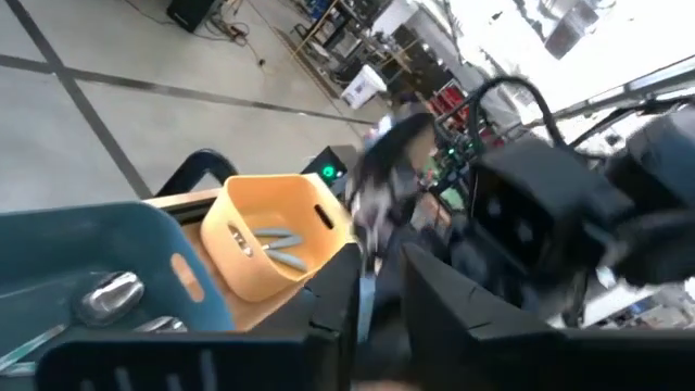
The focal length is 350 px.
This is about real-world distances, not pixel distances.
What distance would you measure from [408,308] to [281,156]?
2778 mm

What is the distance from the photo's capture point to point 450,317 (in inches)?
2.57

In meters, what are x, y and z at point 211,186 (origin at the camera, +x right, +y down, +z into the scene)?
(-0.195, -0.018, 0.494)

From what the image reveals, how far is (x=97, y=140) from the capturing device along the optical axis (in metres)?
1.539

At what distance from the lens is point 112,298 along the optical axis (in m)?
0.285

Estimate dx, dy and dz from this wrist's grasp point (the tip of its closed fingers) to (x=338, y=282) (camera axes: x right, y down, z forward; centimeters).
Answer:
(-1.3, -0.1, -3.4)

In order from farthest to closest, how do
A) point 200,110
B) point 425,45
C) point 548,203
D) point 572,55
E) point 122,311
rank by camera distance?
point 425,45
point 572,55
point 200,110
point 122,311
point 548,203

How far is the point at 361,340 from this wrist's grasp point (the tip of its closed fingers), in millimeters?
53

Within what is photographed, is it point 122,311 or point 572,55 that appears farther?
point 572,55

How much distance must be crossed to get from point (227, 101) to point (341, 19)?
3.155 m

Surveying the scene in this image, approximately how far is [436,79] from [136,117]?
13.434 ft

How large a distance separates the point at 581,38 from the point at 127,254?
522.3 cm

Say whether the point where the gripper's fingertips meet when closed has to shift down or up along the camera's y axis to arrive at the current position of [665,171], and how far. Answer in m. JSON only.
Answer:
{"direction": "up", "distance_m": 0.032}

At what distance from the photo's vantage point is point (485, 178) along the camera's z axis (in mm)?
167

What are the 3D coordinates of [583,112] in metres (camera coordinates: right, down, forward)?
(2.878, -1.064, 4.290)

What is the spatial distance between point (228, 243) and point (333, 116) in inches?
169.23

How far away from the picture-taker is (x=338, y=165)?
6.758ft

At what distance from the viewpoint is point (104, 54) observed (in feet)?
6.394

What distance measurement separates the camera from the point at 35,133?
1342mm

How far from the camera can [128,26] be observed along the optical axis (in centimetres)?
231.9

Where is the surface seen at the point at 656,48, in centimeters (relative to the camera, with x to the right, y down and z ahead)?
(334.5, -164.2, 380.2)

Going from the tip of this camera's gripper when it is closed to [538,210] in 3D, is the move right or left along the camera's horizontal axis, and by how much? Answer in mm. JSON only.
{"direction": "right", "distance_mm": 68}

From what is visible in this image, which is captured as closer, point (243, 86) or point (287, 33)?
point (243, 86)

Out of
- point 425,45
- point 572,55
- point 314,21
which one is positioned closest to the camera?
point 572,55

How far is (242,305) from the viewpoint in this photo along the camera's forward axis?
40.4cm

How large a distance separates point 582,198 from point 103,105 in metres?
2.080

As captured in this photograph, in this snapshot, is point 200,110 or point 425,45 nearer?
point 200,110
